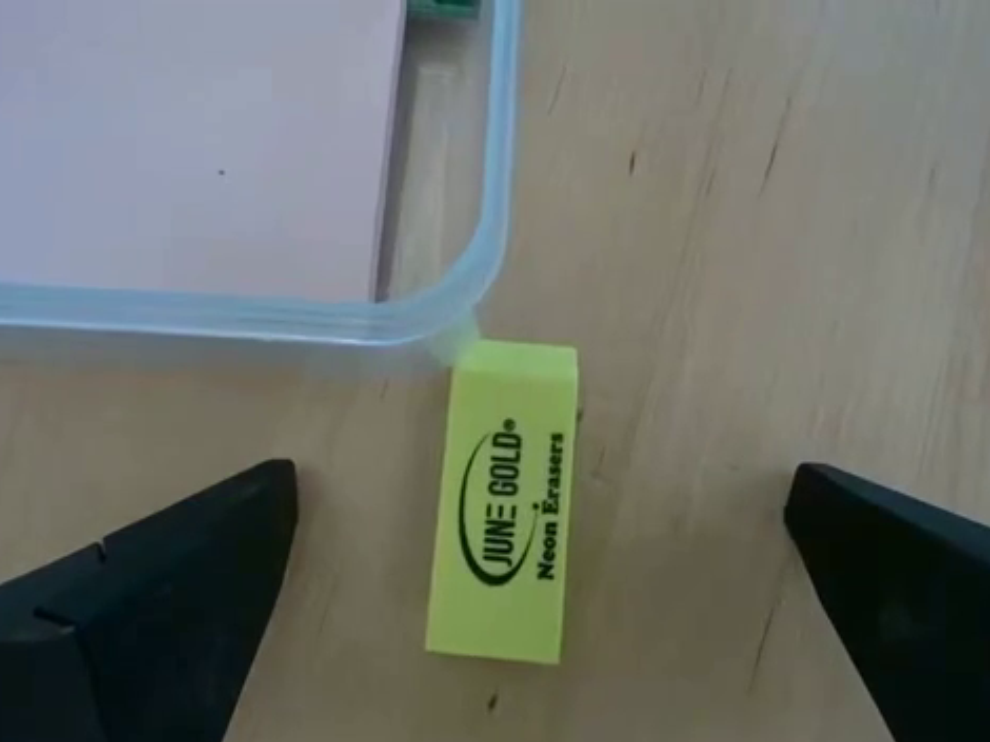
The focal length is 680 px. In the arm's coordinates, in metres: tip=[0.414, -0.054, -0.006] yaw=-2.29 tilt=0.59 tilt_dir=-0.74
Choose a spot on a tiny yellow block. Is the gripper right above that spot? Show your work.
Tiny yellow block: at (506, 506)
Going straight down, the gripper lands at: (542, 504)
Error right in the picture ~ -0.006 m
Error up in the picture ~ 0.000 m
Picture right, in the arm's axes = (cos(yaw), sin(yaw)) = (cos(-2.29), sin(-2.29)) = (-0.659, -0.752)
Picture up, in the arm's axes = (-sin(yaw), cos(yaw)) = (0.752, -0.659)
Move = error right * picture right + error up * picture up = -0.006 * (-0.659, -0.752) + 0.000 * (0.752, -0.659) = (0.004, 0.005) m
Goal = tip + move = (0.414, -0.054) + (0.004, 0.005) = (0.418, -0.049) m
Length of the move = sqrt(0.004**2 + 0.005**2) = 0.006 m
Lined up (within 0.02 m)? 0.006 < 0.02, so yes
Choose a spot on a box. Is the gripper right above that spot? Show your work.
Box: at (434, 340)
Going straight down, the gripper lands at: (542, 504)
Error right in the picture ~ -0.017 m
Error up in the picture ~ 0.026 m
Picture right, in the arm's axes = (cos(yaw), sin(yaw)) = (cos(-2.29), sin(-2.29)) = (-0.659, -0.752)
Picture up, in the arm's axes = (-sin(yaw), cos(yaw)) = (0.752, -0.659)
Move = error right * picture right + error up * picture up = -0.017 * (-0.659, -0.752) + 0.026 * (0.752, -0.659) = (0.031, -0.004) m
Goal = tip + move = (0.414, -0.054) + (0.031, -0.004) = (0.445, -0.058) m
Length of the move = sqrt(0.031**2 + (-0.004)**2) = 0.031 m
Lined up (within 0.02 m)? 0.031 >= 0.02, so no
